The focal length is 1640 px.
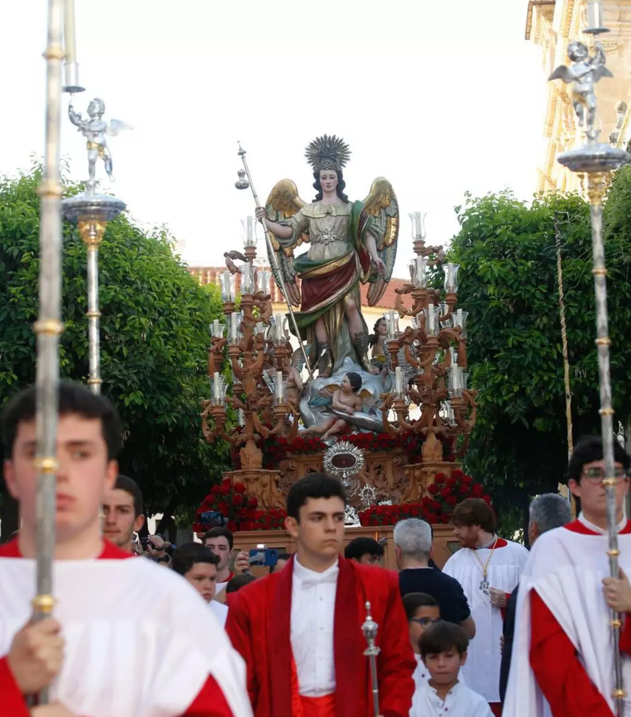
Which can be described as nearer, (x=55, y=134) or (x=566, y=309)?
(x=55, y=134)

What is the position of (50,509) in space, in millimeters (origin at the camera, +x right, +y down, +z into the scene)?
(-639, 364, 3955)

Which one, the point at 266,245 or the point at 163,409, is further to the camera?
the point at 163,409

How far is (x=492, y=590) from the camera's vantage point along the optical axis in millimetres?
9997

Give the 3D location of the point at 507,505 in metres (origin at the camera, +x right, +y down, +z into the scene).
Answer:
(3.21, 2.46, 27.43)

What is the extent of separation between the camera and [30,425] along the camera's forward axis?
4.42m

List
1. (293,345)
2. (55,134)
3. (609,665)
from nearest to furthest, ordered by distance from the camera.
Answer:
(55,134) → (609,665) → (293,345)

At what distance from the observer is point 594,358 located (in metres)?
24.4

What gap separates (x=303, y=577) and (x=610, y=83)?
30.4 metres

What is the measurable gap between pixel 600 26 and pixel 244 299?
10820 millimetres

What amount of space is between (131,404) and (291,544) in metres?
8.78

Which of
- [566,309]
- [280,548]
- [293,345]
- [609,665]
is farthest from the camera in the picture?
[293,345]

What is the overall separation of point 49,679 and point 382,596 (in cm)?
293

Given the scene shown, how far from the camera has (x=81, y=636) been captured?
4.32 metres

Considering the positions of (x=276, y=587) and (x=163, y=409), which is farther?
(x=163, y=409)

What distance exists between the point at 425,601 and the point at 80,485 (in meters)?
4.66

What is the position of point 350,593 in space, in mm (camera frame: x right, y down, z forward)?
(144, 954, 6658)

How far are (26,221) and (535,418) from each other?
28.1 feet

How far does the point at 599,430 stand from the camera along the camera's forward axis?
25732 millimetres

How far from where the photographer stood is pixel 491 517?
10.5 meters

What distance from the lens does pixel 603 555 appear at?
6.77 m

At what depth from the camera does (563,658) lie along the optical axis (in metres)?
6.59

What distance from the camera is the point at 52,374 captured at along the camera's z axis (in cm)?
394
